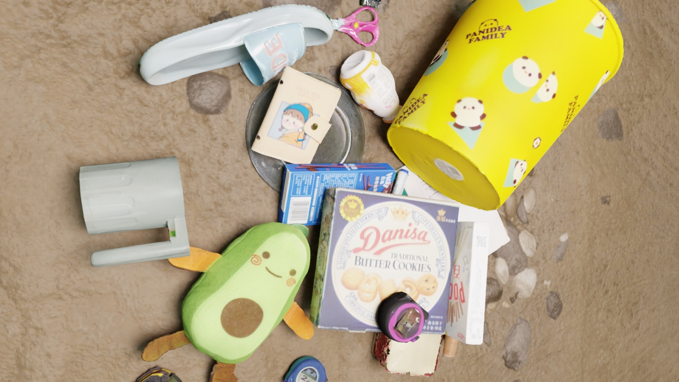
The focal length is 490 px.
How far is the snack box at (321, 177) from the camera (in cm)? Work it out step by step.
Edge pixels: (280, 193), (390, 191)
Real size: about 15.3 cm
Apparent size = sqrt((390 - 280)^2 + (193 - 191)^2) = 110 px
Distance = focal length * real size / apparent size = 490 * 15.3 / 110 = 68.2 cm
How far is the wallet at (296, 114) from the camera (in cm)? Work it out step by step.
Edge pixels: (314, 78), (280, 160)
Real size: about 11.5 cm
Apparent size = sqrt((314 - 280)^2 + (160 - 78)^2) = 89 px
Distance = focal length * real size / apparent size = 490 * 11.5 / 89 = 63.3 cm
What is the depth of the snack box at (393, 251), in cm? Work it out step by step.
Edge pixels: (391, 194), (374, 332)
Real size: about 18.5 cm
Apparent size = sqrt((391 - 374)^2 + (332 - 194)^2) = 139 px
Distance = focal length * real size / apparent size = 490 * 18.5 / 139 = 65.2 cm
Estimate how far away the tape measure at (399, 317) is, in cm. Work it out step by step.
Edge pixels: (381, 301), (419, 335)
Real size: about 6.4 cm
Apparent size = sqrt((419 - 381)^2 + (335 - 301)^2) = 51 px
Distance = focal length * real size / apparent size = 490 * 6.4 / 51 = 61.5 cm
